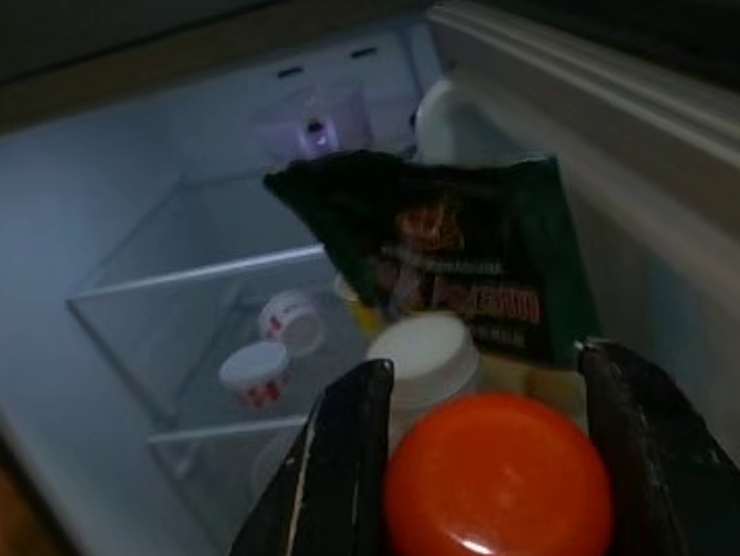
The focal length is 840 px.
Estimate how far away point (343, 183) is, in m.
0.342
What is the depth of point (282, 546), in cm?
7.3
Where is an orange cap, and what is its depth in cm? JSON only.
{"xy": [496, 494], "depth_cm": 8.0}
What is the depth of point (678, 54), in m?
0.206
